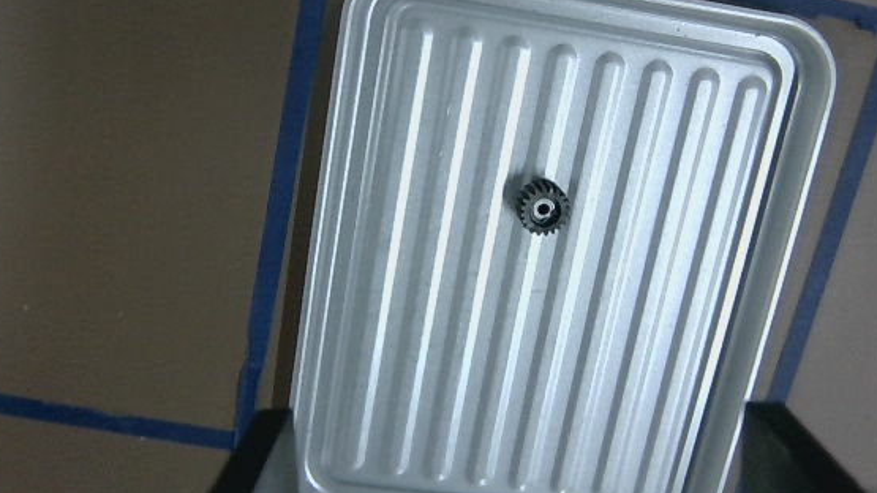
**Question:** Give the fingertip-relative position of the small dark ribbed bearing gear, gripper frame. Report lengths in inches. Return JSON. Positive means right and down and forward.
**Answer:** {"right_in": 0.9, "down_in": -0.8, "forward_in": 6.0}

